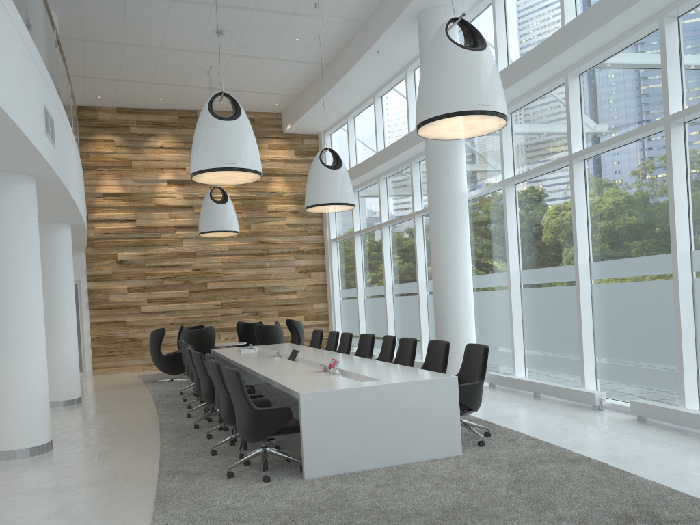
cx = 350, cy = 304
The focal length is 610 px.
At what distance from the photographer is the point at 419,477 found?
16.3ft

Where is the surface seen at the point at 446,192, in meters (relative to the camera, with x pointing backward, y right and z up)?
(-9.79, 1.55, 1.81)

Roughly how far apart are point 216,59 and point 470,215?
643 cm

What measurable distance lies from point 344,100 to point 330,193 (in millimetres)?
5028

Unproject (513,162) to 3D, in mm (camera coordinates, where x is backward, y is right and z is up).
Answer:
(-9293, 2499, 2179)

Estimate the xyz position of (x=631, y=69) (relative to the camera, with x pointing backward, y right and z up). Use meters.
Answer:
(-6.90, 3.21, 2.68)

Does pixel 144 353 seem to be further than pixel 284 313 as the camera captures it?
No

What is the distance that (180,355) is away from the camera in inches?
491

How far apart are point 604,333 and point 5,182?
23.5 feet

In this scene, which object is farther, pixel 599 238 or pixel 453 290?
pixel 453 290

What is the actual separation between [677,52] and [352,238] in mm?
10056

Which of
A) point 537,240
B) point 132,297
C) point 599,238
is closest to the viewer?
point 599,238

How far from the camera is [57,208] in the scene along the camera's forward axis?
8.98m

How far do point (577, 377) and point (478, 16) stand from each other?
19.9 ft

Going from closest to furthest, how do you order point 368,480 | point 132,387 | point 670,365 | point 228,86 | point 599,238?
point 368,480 < point 670,365 < point 599,238 < point 132,387 < point 228,86

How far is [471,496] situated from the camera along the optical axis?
4.42 metres

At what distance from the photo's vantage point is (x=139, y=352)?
15.4 metres

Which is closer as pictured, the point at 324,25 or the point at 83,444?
the point at 83,444

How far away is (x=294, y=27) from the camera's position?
11425 mm

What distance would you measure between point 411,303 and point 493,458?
7.68 meters

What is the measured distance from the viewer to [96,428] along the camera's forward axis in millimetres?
8024

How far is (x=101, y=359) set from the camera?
15112mm

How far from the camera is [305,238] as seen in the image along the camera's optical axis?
54.7 feet
